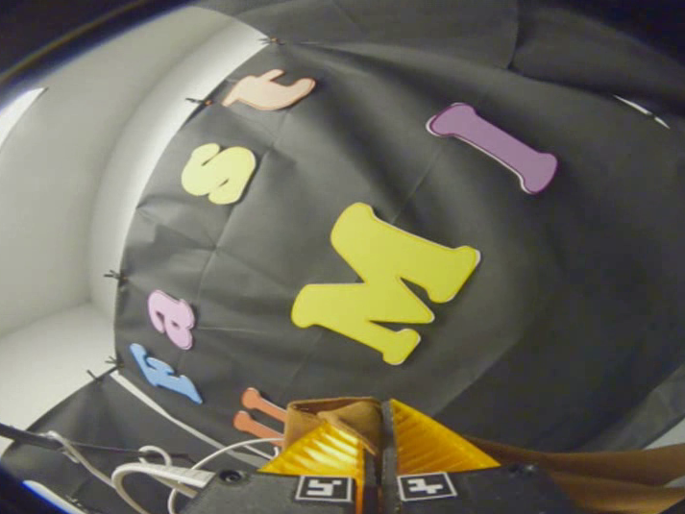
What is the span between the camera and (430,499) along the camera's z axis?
5.3cm

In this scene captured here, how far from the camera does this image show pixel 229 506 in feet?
0.166

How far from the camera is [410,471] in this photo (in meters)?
0.075

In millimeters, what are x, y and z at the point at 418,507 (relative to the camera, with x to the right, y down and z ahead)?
(18, 66, 50)

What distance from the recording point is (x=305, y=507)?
2.06 inches

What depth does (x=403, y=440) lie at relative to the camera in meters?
0.095

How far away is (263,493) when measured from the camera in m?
0.058

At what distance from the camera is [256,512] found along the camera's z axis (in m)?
0.049

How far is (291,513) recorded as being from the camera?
1.96 inches

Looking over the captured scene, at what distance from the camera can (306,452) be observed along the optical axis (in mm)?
89

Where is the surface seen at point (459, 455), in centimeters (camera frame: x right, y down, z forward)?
(4.0, 7.3, 8.0)
